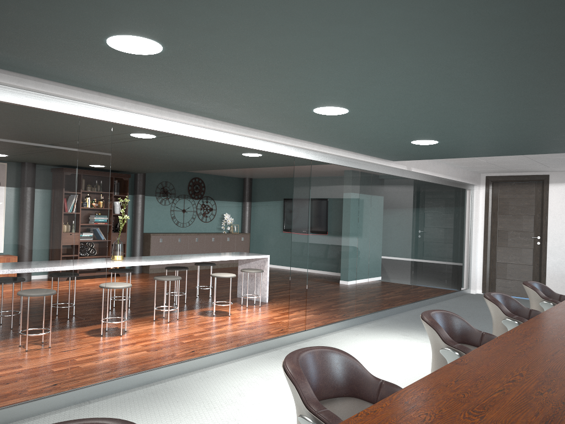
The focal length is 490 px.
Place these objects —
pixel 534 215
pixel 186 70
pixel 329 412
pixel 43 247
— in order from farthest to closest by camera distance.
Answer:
1. pixel 534 215
2. pixel 43 247
3. pixel 186 70
4. pixel 329 412

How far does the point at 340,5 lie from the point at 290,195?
33.2 ft

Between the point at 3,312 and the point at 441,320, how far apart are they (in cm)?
255

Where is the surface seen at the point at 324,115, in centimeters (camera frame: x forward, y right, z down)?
(363, 31, -71)

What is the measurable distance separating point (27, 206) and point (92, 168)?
1.63 ft

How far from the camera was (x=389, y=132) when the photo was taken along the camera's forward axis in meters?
4.21

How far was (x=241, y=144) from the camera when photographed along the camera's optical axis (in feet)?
14.1

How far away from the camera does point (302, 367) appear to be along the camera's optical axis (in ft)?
5.95

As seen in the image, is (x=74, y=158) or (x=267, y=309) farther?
(x=267, y=309)

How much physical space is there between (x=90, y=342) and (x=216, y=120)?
1.92 m

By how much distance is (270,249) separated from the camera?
1222cm

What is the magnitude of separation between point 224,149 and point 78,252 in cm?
277

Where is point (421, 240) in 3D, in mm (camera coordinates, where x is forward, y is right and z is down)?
(7284, 2074, 431)

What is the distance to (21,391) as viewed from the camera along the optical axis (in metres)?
2.94

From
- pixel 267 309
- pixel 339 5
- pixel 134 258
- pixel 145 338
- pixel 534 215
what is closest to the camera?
pixel 339 5

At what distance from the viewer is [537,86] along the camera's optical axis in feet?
8.73

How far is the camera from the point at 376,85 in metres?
2.77

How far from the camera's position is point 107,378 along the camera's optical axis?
3.71m

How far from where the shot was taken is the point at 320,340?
16.7 ft

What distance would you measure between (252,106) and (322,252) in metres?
2.34

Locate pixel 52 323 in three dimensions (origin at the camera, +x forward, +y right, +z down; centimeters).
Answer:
(308, -145, 70)

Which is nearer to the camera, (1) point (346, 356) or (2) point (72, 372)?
(1) point (346, 356)
